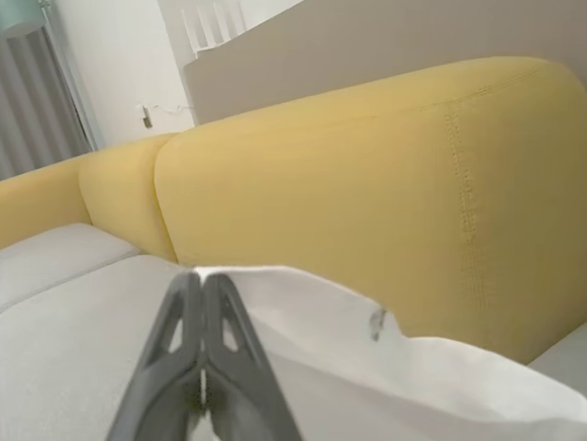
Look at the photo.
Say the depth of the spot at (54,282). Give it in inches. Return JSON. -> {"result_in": 54.2}
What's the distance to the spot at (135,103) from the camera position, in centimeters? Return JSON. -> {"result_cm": 228.2}
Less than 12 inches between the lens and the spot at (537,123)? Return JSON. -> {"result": false}
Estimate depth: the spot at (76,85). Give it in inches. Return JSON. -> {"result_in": 121.2}
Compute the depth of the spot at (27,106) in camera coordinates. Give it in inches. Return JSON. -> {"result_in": 126.2}
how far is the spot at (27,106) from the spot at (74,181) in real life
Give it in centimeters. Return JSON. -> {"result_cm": 110.9}
